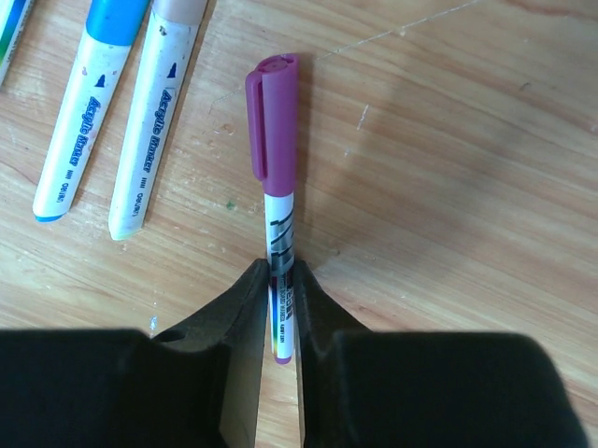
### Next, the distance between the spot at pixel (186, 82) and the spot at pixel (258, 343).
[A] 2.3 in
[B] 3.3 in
B

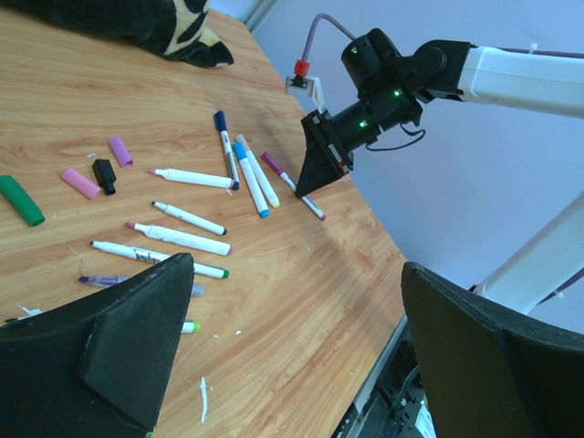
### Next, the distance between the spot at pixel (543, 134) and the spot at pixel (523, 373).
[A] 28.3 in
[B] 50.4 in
A

